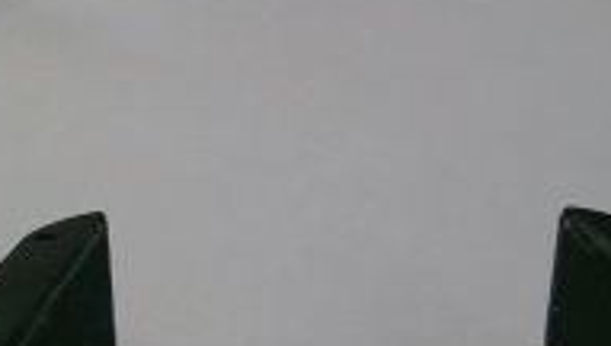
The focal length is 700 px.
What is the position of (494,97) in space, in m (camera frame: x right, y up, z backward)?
(0.076, 0.030, -0.287)

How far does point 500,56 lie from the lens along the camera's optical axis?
314 mm

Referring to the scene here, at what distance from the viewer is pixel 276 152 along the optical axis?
0.857ft

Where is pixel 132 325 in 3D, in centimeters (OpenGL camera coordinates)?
(-5.0, -4.4, -19.7)

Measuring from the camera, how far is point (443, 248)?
8.60 inches

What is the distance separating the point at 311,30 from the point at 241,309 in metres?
0.176

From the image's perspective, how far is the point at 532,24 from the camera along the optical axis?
0.336m

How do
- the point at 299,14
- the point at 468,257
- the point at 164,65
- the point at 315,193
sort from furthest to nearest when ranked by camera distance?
the point at 299,14 > the point at 164,65 > the point at 315,193 > the point at 468,257

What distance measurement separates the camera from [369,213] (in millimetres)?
233

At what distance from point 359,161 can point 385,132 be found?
2.1 cm

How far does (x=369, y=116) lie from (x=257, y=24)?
0.097 metres

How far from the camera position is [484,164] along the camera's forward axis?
0.252 metres

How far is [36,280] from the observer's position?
78 millimetres

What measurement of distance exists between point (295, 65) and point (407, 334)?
15.6 cm

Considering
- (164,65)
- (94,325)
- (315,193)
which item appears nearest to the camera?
(94,325)

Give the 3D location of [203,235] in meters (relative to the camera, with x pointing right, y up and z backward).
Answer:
(-0.034, -0.021, -0.226)

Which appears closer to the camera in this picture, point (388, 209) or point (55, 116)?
point (388, 209)

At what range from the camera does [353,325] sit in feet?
0.639

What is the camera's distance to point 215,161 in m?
0.257

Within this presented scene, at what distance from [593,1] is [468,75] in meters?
0.098

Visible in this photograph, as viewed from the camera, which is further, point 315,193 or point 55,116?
point 55,116

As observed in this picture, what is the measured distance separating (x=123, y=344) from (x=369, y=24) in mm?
209

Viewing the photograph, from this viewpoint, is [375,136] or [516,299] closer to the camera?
[516,299]
